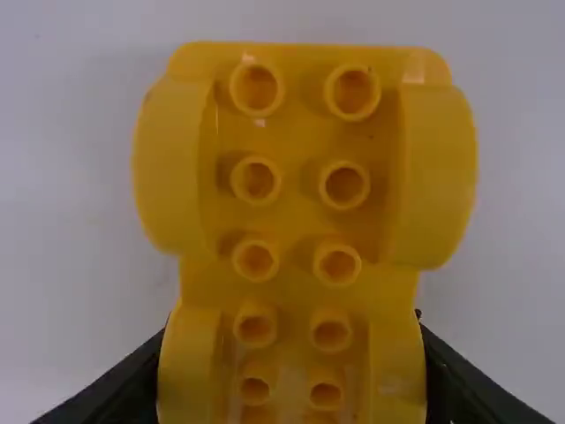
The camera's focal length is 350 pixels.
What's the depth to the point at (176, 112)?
0.060 m
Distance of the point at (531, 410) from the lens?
0.054 m
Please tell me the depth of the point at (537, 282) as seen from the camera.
0.108 m
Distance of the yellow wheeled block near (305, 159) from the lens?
0.066 m
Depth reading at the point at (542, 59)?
0.092 m
